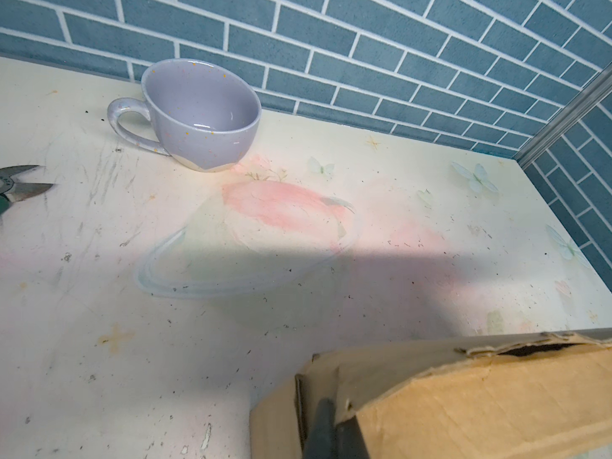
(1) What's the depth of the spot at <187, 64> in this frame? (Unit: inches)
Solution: 14.1 in.
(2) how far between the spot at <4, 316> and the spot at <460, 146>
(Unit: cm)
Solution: 81.1 cm.
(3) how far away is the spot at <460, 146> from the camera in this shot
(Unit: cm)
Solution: 68.9 cm.
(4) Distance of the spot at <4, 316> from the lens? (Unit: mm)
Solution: 237 mm.
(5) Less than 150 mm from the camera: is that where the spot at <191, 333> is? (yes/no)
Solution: No.
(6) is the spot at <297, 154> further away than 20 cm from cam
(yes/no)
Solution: Yes.
